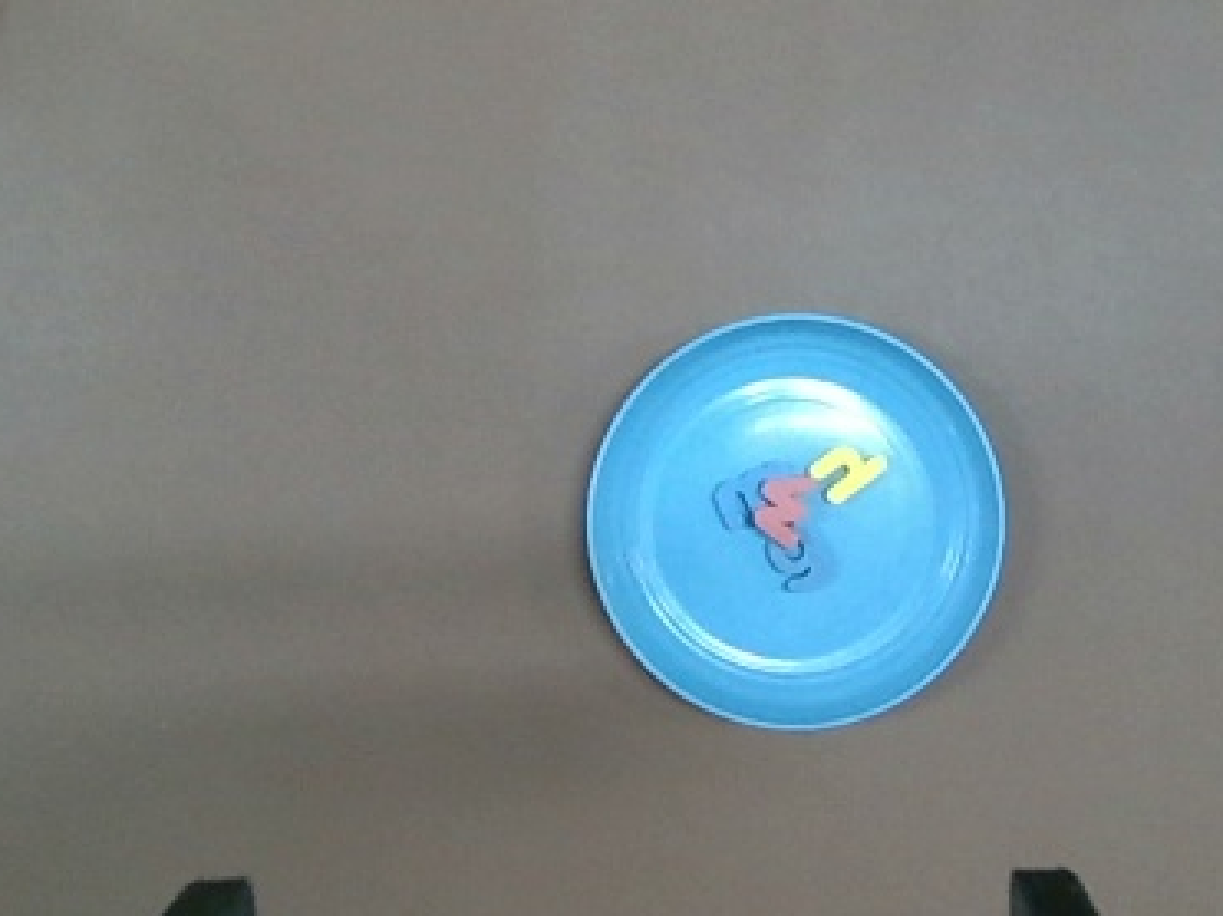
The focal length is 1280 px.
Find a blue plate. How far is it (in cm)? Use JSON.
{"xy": [799, 518], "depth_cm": 62.2}
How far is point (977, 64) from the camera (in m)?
0.62
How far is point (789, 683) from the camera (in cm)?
61.9
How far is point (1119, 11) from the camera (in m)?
0.62
